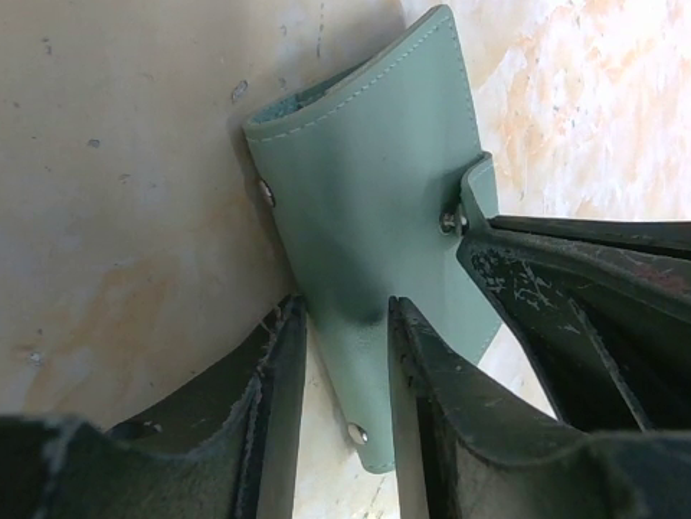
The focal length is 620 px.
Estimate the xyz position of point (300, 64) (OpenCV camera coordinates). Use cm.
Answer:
(-1.1, -4.6, 14.4)

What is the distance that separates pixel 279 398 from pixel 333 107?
0.063m

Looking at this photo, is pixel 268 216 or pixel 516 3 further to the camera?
pixel 516 3

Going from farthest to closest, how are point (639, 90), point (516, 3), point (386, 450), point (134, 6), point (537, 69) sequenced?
point (639, 90) → point (537, 69) → point (516, 3) → point (386, 450) → point (134, 6)

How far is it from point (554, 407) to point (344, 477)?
0.214ft

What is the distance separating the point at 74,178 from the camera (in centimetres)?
10.8

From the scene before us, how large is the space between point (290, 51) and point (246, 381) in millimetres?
82

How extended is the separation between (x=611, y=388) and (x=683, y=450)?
4.43 inches

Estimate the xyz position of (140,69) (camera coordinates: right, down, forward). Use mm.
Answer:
(-38, -35, 114)

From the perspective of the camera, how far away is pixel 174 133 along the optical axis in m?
0.122

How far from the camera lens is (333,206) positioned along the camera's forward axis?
138mm

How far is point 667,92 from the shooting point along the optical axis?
373 millimetres

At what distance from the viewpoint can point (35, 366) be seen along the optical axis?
10.8 cm

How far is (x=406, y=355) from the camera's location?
109mm

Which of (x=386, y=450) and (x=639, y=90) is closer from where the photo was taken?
(x=386, y=450)

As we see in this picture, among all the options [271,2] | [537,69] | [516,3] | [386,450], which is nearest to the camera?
[271,2]

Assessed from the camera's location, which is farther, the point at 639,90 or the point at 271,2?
the point at 639,90

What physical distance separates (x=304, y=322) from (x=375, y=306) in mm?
19

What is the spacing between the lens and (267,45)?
0.136m

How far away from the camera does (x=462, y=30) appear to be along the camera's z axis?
0.194m

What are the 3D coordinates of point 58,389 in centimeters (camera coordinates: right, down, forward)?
(-5.2, 2.3, 11.2)

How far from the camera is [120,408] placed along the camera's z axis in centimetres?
12.3

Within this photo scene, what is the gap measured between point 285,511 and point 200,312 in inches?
1.75
